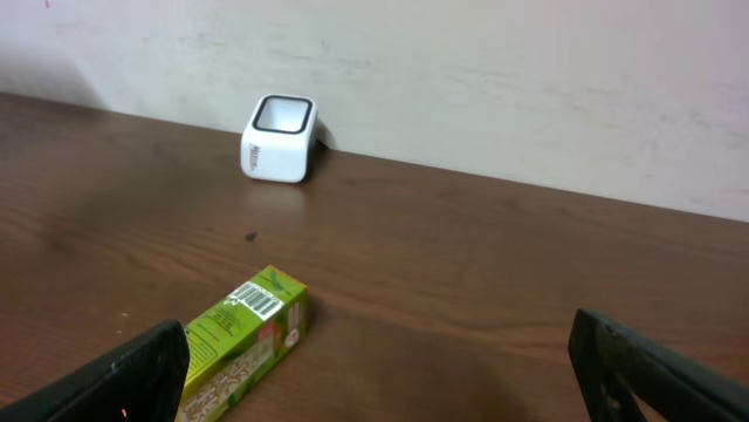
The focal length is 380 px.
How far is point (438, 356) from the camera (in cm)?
29.2
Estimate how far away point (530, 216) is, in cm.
49.0
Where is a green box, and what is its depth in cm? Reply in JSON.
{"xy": [246, 333], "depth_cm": 22.1}
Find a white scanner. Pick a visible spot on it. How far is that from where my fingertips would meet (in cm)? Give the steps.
Where the fingertips would meet: at (370, 349), depth ≈ 9.5 cm
White scanner: at (279, 130), depth ≈ 48.7 cm
Forward = object depth - fingertip depth = 48.7 - 9.5 = 39.2 cm
Right of the fingertips ≈ -11.8 cm
Down from the fingertips ≈ -13.6 cm
Straight-line distance = sqrt(forward^2 + right^2 + down^2) = sqrt(39.2^2 + (-11.8)^2 + (-13.6)^2) = 43.1 cm
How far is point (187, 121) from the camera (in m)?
0.65
